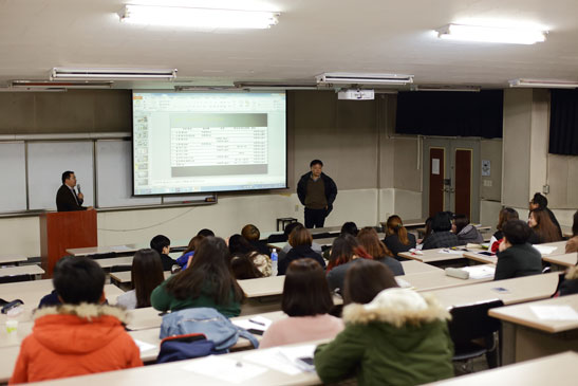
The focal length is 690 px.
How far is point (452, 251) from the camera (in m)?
7.367
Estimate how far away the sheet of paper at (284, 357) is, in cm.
320.1
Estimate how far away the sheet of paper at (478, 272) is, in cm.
591.4
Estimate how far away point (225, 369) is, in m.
3.061
